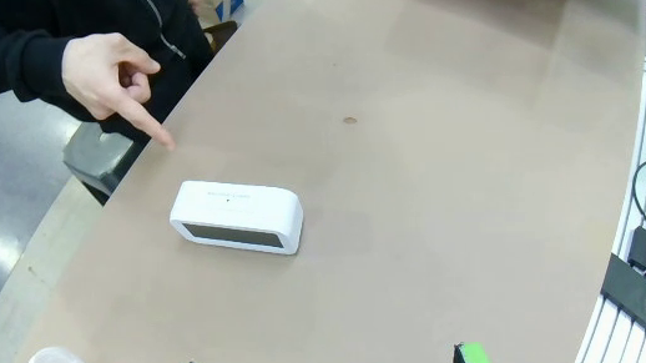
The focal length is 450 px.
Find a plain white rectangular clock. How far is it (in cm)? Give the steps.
Pixel: (238, 217)
Opposite edges: (172, 207), (302, 224)
Apparent span = √((302 - 172)² + (224 - 207)²) = 131 px
Actual span ≈ 14.0 cm
Depth = focal length × actual span / apparent span = 450 × 14.0 / 131 = 48.1 cm
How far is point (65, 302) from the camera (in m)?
0.529
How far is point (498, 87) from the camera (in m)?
0.535
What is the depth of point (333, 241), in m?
0.499
